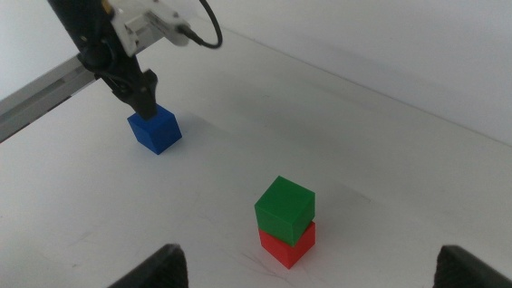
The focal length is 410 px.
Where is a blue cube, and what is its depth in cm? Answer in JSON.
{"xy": [156, 131], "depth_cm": 60.7}
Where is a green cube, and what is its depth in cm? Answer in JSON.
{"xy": [284, 205], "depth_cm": 45.6}
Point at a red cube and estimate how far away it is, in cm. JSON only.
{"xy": [284, 253], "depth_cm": 49.2}
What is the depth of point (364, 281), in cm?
49.9
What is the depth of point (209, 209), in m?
0.571
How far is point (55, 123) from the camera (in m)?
0.690
